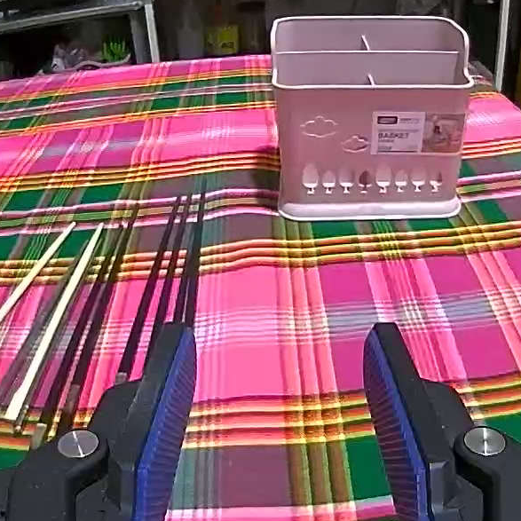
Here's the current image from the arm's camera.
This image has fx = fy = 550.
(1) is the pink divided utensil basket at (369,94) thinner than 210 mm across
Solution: Yes.
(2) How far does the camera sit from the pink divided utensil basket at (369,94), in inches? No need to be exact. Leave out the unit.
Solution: 15
